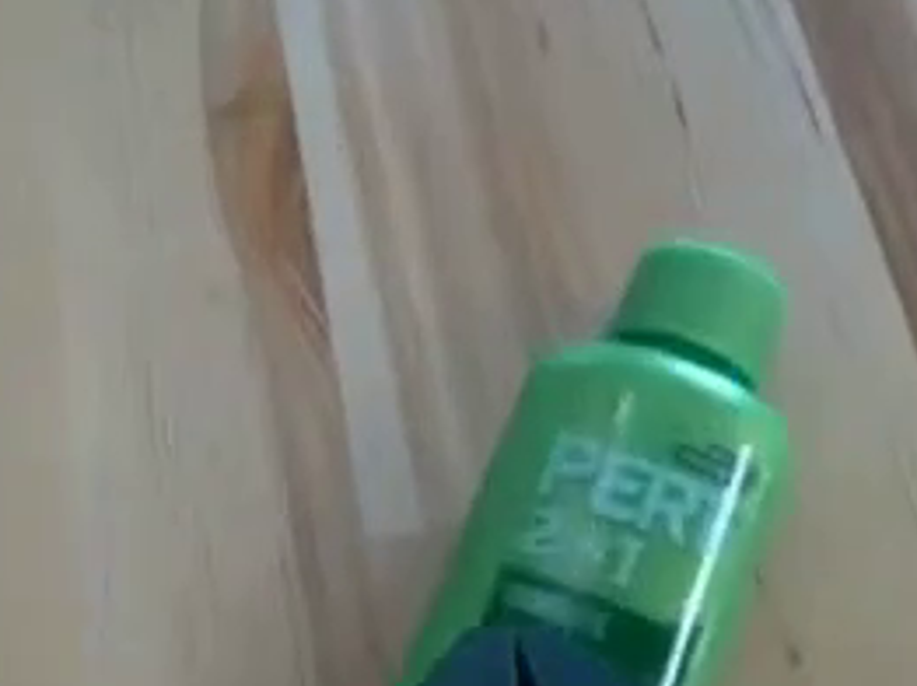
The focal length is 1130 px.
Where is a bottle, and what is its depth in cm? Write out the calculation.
Pixel: (635, 502)
Edges: (496, 463), (752, 577)
Size in pixels = sqrt((752 - 496)^2 + (577 - 463)^2) = 280 px
Physical size: about 3.6 cm
Distance = focal length * physical size / size in pixels = 1130 * 3.6 / 280 = 14.5 cm
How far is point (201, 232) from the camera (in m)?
0.185
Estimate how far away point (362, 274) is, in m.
0.180
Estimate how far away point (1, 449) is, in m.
0.177
